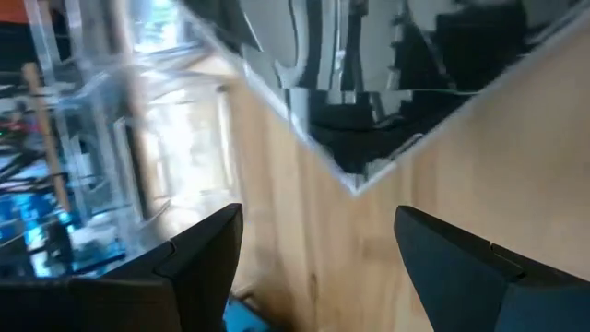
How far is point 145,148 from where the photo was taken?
0.46 metres

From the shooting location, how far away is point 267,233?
0.27 m

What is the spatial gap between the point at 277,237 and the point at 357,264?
8.3cm

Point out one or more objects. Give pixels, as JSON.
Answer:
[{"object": "case", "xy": [355, 180]}]

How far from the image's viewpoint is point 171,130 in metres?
0.39

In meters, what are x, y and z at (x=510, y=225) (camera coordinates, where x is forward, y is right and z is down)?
(0.131, 0.095, 0.025)

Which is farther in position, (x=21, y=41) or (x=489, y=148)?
(x=21, y=41)

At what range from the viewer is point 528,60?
11.6 centimetres

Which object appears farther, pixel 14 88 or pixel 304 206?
pixel 14 88

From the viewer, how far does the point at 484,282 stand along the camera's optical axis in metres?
0.07

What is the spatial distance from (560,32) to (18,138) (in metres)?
3.46

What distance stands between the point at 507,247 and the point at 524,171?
3.6cm

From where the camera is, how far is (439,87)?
0.14 metres

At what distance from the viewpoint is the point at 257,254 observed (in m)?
0.29

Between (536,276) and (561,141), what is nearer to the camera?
(536,276)

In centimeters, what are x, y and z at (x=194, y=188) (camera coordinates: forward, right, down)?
(36.5, -12.5, 2.4)

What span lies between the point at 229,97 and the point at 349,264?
178 millimetres

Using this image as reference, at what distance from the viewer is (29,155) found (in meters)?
2.56
